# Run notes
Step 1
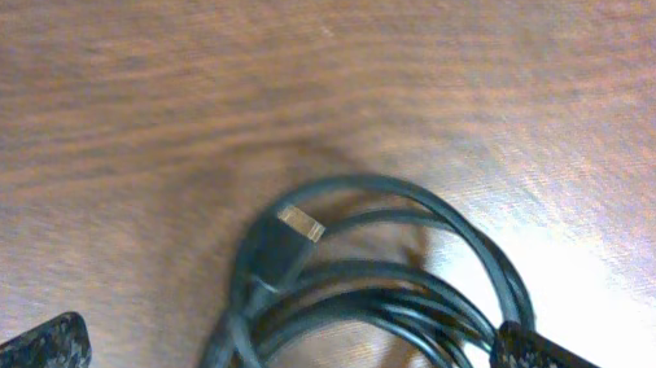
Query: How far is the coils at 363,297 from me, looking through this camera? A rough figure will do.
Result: Roughly 168 mm.
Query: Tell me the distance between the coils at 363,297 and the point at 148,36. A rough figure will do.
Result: Roughly 128 mm.
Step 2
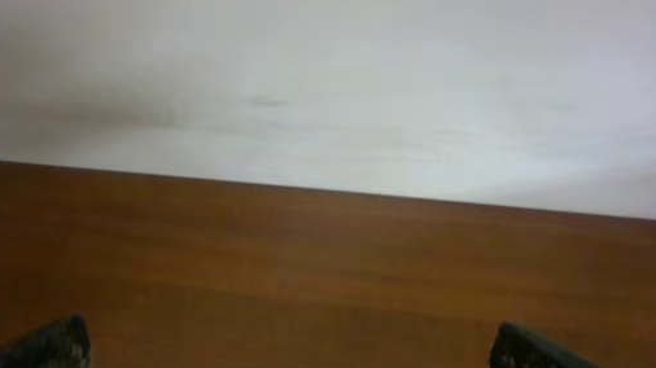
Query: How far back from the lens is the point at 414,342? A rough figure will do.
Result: Roughly 477 mm.
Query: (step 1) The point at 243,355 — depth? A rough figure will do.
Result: Roughly 149 mm.
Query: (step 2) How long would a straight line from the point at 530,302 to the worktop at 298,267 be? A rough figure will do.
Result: Roughly 275 mm.
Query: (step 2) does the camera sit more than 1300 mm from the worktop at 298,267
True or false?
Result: False.
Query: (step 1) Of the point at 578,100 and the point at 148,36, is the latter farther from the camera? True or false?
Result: False.
